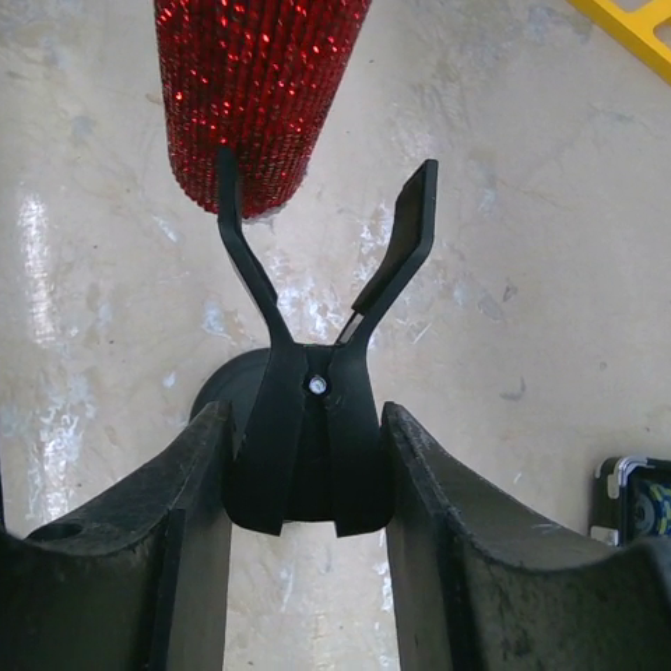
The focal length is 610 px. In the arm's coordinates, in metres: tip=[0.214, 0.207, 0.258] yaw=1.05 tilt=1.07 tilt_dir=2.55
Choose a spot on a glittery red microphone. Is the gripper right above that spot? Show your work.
Glittery red microphone: at (255, 55)
Spot straight below the gripper: (309, 451)
Gap right in the picture ≈ -0.016 m
Gap up in the picture ≈ 0.069 m
Picture right, in the arm's axes = (cos(yaw), sin(yaw)) = (cos(1.05), sin(1.05)) = (0.498, 0.867)
Picture up, in the arm's axes = (-sin(yaw), cos(yaw)) = (-0.867, 0.498)
Move = gap right × picture right + gap up × picture up = -0.016 × (0.498, 0.867) + 0.069 × (-0.867, 0.498) = (-0.068, 0.020) m
New position = tip + move = (0.214, 0.207) + (-0.068, 0.020) = (0.146, 0.227) m
Distance to move = √((-0.068)² + 0.020²) = 0.071 m
Lined up (within 0.02 m)? 0.071 ≥ 0.02, so no
